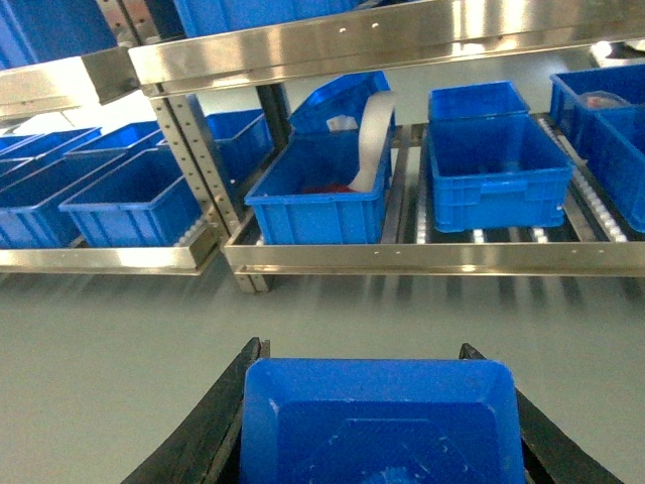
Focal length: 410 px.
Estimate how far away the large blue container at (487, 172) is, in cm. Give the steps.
Actual size ~ 32.2 cm
Edge pixels: (432, 176), (571, 168)
Size in the image = sqrt((571 - 432)**2 + (176 - 168)**2) = 139 px
Depth = focal length * actual size / size in the image = 410 * 32.2 / 139 = 95.0 cm
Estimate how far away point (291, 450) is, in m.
0.062
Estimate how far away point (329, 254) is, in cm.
112.1
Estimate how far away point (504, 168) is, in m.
1.378
